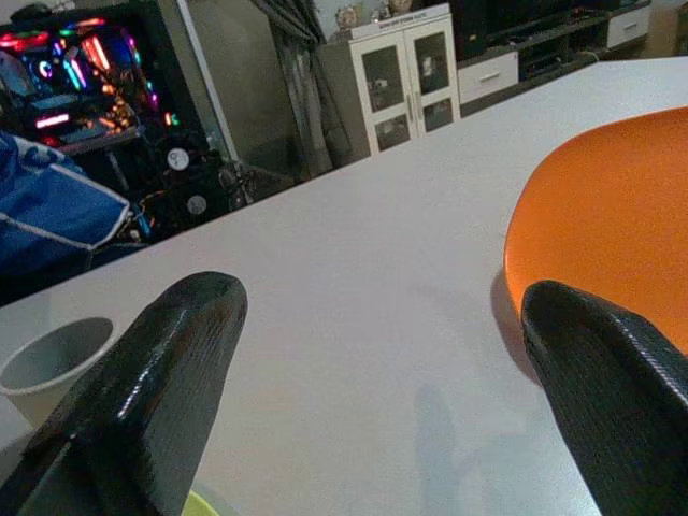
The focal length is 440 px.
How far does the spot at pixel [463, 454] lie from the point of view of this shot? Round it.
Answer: 0.25 metres.
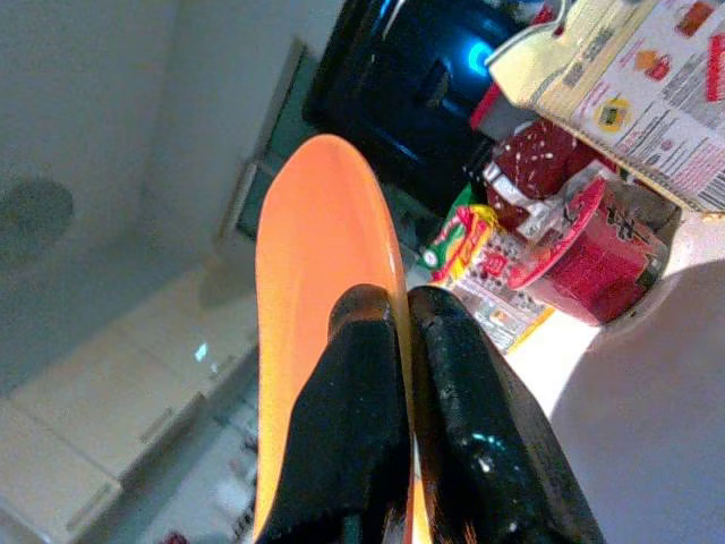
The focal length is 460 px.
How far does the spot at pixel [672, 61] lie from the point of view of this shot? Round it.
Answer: 0.30 metres.
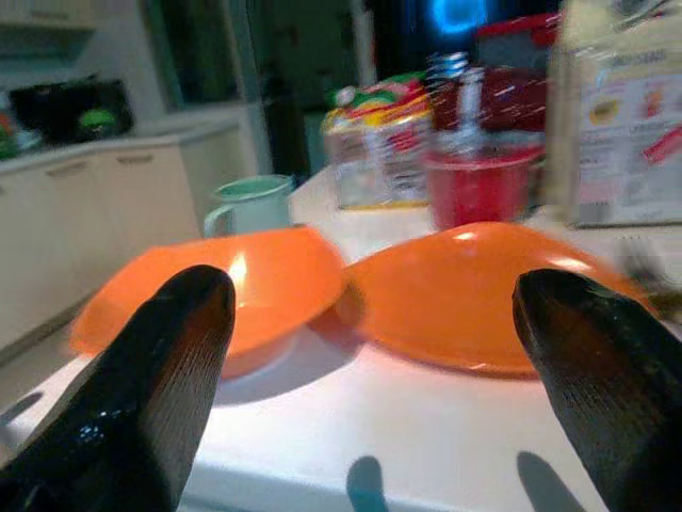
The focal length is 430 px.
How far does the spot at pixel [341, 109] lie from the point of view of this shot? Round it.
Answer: 0.59 metres.
